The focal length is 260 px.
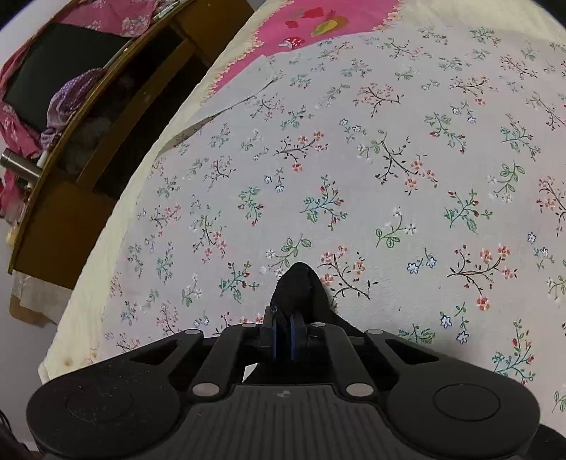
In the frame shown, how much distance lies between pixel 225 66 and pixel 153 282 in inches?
15.01

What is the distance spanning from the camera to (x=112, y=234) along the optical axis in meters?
0.353

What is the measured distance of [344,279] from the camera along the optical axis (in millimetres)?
174

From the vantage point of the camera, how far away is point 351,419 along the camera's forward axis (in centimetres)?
4.5

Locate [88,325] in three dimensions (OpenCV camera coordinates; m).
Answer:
(-0.307, 0.123, 0.314)

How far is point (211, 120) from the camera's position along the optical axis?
333 millimetres

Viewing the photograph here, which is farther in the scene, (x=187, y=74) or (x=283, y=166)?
(x=187, y=74)

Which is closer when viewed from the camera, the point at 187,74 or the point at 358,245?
the point at 358,245

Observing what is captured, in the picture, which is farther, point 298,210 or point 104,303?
point 104,303

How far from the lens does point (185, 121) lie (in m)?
0.363

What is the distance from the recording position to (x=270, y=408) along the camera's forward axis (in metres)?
0.050

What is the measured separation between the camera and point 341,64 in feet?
0.820

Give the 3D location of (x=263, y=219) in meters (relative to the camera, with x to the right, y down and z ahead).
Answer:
(-0.018, -0.024, 0.233)

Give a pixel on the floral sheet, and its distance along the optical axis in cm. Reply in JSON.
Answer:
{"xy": [389, 159], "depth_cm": 18.6}

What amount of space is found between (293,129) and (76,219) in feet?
2.546

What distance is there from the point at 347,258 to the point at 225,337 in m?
0.119

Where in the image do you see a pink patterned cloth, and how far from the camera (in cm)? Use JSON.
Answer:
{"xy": [318, 28], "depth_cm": 30.4}

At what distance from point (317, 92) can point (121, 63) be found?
2.399 ft

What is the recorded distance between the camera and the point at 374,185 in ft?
0.617

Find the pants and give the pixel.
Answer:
(301, 283)
